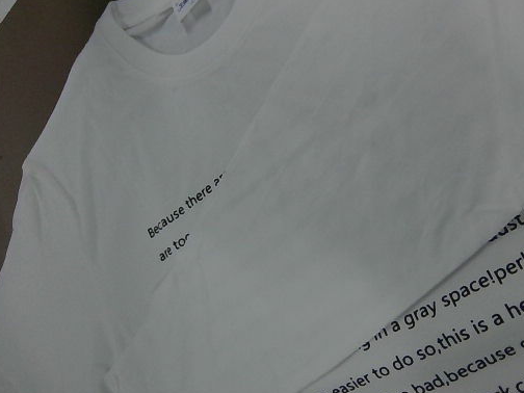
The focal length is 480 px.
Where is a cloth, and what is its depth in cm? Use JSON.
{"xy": [456, 70], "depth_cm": 30.2}
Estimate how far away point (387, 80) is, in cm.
32.3
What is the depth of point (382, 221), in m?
0.323
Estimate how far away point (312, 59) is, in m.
0.347
